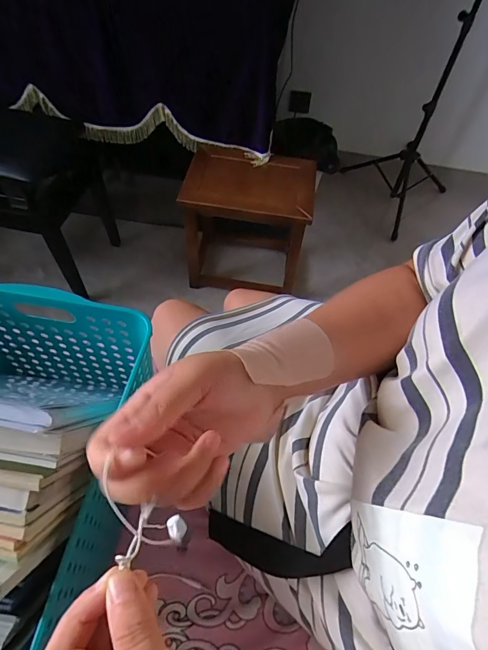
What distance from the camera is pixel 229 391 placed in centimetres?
23.6

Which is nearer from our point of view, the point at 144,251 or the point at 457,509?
the point at 457,509

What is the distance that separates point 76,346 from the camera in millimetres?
494

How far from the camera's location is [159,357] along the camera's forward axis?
0.595 metres

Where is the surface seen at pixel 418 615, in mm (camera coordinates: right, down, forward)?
(85, 141, 185)

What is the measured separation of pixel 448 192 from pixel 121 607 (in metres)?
1.980

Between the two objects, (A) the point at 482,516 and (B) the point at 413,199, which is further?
(B) the point at 413,199

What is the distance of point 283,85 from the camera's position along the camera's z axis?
1.429m

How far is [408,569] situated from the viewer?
19.4 cm

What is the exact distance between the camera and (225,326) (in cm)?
56.5

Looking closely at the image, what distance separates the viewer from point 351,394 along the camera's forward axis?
1.238ft

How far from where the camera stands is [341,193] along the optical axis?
156.7 centimetres

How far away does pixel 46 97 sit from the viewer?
3.665 ft

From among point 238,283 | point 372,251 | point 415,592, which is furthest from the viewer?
point 372,251

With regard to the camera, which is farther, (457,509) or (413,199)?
(413,199)

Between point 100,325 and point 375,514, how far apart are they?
350 millimetres

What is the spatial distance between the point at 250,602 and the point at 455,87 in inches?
65.27

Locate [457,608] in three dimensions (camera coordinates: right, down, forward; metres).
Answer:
(0.092, 0.123, 0.164)

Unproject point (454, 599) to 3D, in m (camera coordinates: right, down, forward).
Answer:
(0.093, 0.121, 0.167)

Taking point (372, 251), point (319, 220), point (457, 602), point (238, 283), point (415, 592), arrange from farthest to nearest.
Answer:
point (372, 251) → point (319, 220) → point (238, 283) → point (415, 592) → point (457, 602)

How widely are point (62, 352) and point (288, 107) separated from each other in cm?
147.4

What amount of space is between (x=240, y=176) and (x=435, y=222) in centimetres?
111.6
